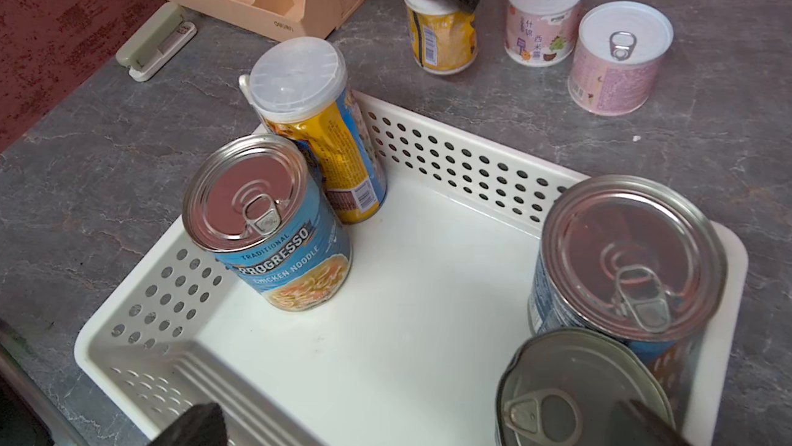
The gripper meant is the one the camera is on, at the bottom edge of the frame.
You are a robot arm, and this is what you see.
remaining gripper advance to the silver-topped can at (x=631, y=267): 11.1 cm.
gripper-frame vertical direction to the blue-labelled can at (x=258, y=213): Down.
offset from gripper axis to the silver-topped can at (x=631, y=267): 11.2 cm to the right, 3.8 cm down.
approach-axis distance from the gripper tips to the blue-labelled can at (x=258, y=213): 16.9 cm.
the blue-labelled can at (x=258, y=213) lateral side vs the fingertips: Left.
